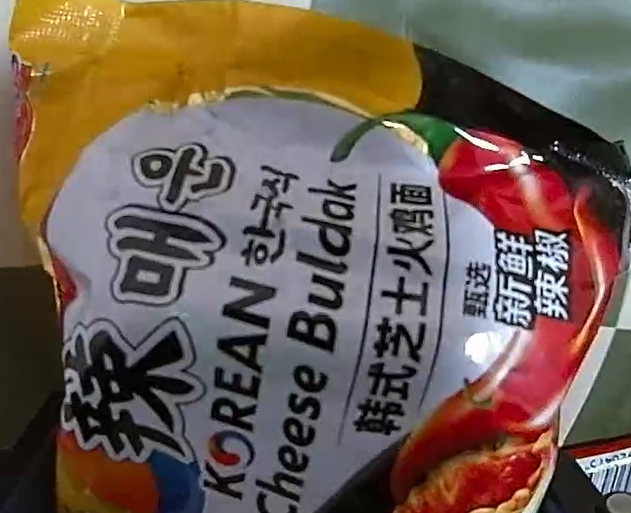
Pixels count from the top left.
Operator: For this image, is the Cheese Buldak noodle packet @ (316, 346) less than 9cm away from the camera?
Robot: yes
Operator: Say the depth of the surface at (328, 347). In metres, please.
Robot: roughly 0.063m
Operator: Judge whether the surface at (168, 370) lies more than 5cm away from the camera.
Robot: yes
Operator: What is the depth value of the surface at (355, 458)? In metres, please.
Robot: roughly 0.064m
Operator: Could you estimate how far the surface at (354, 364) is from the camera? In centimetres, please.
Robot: roughly 6.3cm
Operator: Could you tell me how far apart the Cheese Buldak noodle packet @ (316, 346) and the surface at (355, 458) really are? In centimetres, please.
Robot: roughly 1.6cm
